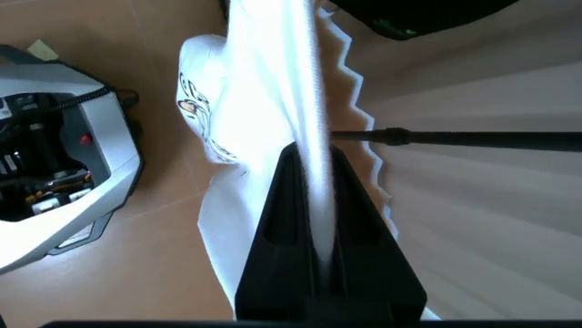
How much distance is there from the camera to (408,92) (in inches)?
42.47

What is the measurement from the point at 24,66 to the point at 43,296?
0.782m

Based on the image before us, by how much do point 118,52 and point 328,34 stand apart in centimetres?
78.8

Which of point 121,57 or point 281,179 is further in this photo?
point 121,57

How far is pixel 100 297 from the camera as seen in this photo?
1.074 meters

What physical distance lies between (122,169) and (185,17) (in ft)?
1.928

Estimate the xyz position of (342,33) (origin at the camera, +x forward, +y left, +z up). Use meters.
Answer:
(1.208, -0.216, 0.545)

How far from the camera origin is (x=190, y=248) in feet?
3.790

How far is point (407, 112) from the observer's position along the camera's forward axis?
1.137 meters

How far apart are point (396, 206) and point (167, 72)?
3.945ft

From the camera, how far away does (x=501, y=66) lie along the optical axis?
692 millimetres

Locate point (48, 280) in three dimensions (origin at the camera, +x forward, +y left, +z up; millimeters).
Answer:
(1018, 849, -403)

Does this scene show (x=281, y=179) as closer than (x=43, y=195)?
Yes

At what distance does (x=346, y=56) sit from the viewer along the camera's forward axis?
4.028 feet

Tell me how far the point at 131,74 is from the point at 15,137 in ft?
1.274

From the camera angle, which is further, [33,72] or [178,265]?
[178,265]

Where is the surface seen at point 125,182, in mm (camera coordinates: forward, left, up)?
(893, 502, -53)

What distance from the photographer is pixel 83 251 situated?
1040 millimetres

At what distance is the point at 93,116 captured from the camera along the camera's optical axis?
843 mm

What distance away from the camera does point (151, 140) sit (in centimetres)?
107.0

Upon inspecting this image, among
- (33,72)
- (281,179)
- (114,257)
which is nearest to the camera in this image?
(281,179)

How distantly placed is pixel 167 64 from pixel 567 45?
3.620 feet

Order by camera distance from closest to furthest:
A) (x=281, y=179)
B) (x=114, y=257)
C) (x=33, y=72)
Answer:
(x=281, y=179) → (x=33, y=72) → (x=114, y=257)
